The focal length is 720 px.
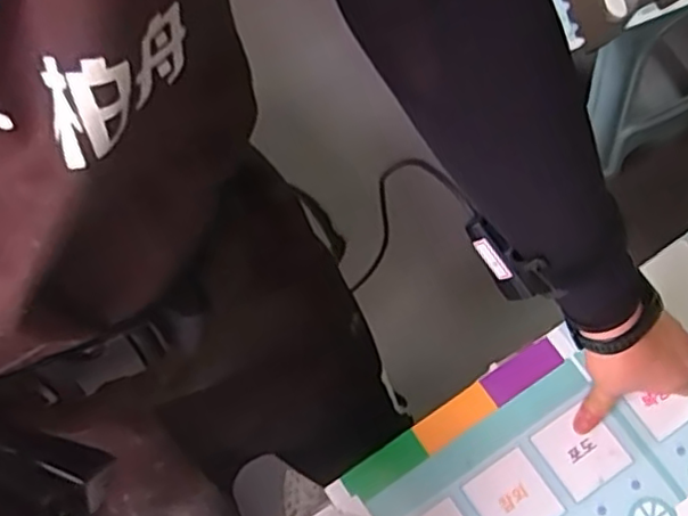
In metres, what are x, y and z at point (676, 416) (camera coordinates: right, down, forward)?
(0.279, 0.131, 0.551)

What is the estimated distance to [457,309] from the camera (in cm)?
129.4

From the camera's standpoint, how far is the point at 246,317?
21.36 inches

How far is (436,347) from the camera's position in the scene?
4.236 feet

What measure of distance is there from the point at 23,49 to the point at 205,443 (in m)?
0.34

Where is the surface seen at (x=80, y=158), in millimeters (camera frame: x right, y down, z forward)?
(-90, -32, 288)

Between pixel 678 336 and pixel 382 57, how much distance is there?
0.31 metres

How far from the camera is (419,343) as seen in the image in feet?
4.27

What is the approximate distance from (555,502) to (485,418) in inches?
3.58

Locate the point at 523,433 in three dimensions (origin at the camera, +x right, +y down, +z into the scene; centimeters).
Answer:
(14.9, 14.5, 56.6)

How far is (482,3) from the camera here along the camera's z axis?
13.35 inches

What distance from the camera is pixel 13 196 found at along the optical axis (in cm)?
30.4

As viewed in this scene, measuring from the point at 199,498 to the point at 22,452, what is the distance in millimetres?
190

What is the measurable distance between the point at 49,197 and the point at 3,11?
0.06 metres

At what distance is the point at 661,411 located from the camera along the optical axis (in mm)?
554

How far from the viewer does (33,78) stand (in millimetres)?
284

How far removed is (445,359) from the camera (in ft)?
4.20
